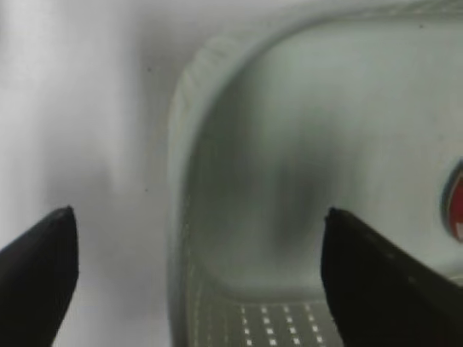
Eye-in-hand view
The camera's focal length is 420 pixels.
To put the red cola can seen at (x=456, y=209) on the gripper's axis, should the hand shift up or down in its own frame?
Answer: It's down in the gripper's frame.
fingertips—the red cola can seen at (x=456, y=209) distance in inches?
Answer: Distance is 5.5 in.
